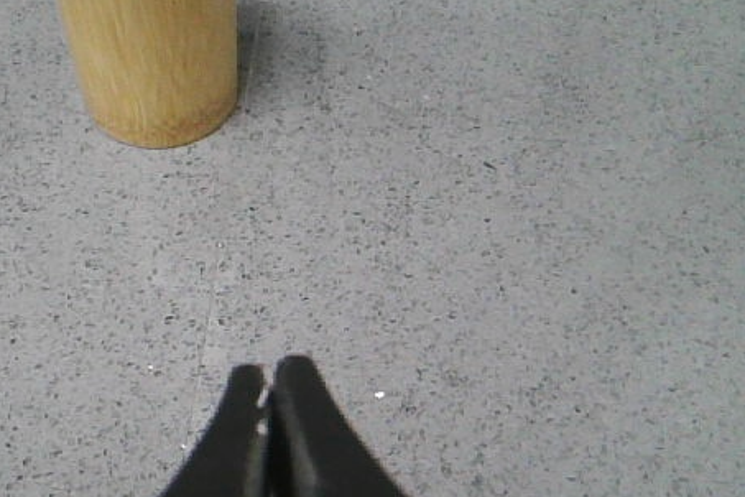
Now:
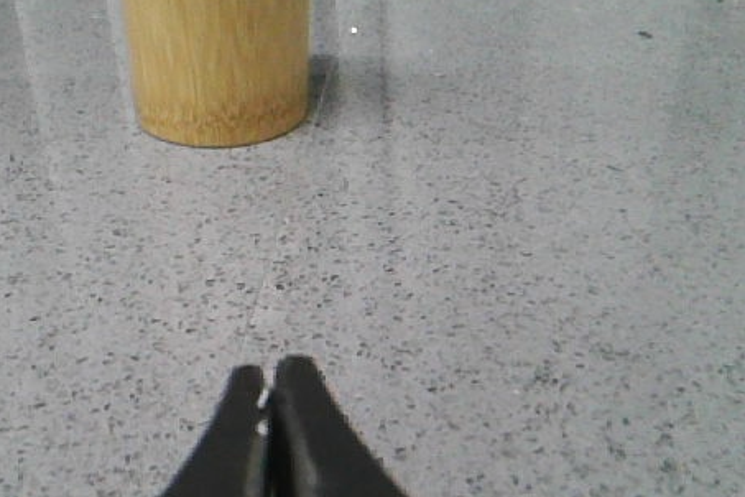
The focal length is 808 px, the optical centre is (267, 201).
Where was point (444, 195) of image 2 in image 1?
[352, 205]
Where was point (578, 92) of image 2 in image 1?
[475, 56]
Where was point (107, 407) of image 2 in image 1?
[104, 452]
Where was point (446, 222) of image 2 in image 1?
[350, 240]
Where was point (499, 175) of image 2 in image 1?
[396, 177]
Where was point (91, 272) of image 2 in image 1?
[73, 312]
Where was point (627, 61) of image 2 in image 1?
[525, 5]
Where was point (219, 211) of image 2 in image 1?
[169, 234]
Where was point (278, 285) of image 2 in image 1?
[220, 320]
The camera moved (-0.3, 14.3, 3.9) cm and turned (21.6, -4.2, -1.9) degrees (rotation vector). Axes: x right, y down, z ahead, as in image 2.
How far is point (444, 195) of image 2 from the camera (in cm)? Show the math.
In image 1: (352, 205)
Lens distortion: small
With the camera's turn undone = (352, 205) rotated by (-21.6, 4.2, 1.9) degrees = (417, 532)
Shift in y = 532 - 195 = 337 px
Pixels from centre = 532 - 201 = 331 px
Depth = (focal length * move down - pixels from centre * move ahead) / shift = (808 * 14.3 - 331 * 3.9) / 337 = (11554.4 - 1290.9) / 337 = 10263.5 / 337 = 30.5 cm
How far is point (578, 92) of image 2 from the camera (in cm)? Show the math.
In image 1: (475, 56)
Lens distortion: small
With the camera's turn undone = (475, 56) rotated by (-21.6, 4.2, 1.9) degrees = (541, 373)
Shift in y = 373 - 92 = 281 px
Pixels from centre = 373 - 201 = 172 px
Depth = (focal length * move down - pixels from centre * move ahead) / shift = (808 * 14.3 - 172 * 3.9) / 281 = (11554.4 - 670.8) / 281 = 10883.6 / 281 = 38.7 cm
